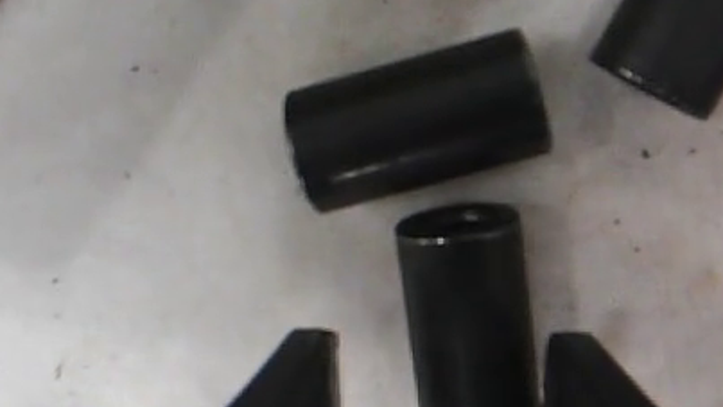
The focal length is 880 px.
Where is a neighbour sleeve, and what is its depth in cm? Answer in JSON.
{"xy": [420, 117], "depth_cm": 12.1}
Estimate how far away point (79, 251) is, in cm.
14.3
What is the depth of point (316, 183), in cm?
12.3
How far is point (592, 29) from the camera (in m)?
0.133
